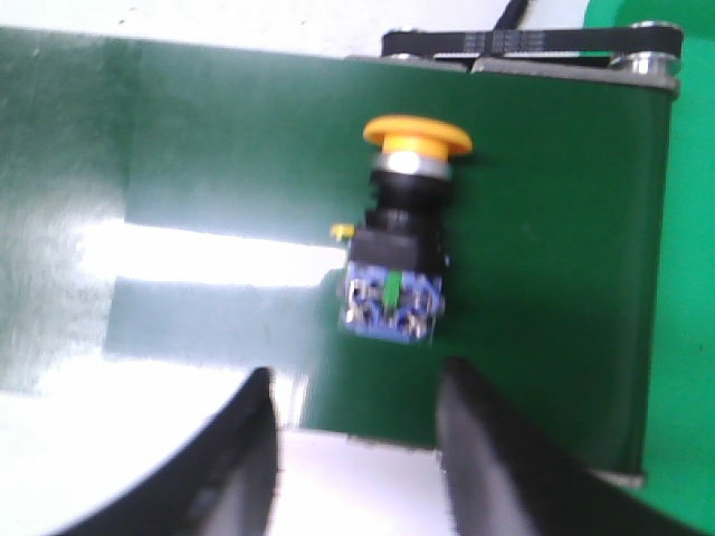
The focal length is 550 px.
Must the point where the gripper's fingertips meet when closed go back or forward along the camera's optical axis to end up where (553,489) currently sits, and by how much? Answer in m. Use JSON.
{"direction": "back", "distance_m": 0.048}

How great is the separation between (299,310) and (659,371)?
179 millimetres

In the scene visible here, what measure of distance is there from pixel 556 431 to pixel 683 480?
0.109 metres

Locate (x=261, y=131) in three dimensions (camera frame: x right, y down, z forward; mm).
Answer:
(-35, -48, 212)

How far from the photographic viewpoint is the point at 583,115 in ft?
0.684

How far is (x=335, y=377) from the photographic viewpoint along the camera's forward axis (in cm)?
20.6

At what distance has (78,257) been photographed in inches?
8.33

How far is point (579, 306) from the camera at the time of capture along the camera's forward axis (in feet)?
0.672

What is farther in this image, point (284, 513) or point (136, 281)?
point (284, 513)

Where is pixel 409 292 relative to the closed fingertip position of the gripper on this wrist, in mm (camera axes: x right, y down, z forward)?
(15, -20, 65)

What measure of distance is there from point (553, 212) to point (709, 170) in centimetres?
12.3

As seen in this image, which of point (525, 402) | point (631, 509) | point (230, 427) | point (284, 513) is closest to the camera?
point (631, 509)

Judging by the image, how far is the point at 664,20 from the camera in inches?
10.50

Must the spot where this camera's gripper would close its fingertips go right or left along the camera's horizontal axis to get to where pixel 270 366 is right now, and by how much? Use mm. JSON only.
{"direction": "left", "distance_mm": 34}

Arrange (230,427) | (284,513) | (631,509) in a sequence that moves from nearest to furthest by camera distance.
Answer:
(631,509)
(230,427)
(284,513)

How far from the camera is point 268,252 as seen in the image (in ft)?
0.688

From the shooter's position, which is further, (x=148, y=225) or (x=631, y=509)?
(x=148, y=225)

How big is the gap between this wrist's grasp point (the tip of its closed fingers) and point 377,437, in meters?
0.095

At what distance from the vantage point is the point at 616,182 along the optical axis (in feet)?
0.679

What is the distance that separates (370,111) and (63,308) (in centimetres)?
13.9

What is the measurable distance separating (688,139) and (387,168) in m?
0.179

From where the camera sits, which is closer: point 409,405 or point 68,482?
point 409,405

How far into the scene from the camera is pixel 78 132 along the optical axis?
0.214 metres

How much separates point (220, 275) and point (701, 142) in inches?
9.45

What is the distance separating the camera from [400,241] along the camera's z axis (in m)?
0.181

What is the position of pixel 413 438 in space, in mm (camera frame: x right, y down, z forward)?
(22, 68, 204)

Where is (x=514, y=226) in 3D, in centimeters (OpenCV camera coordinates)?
(6.0, -1.1, 20.7)
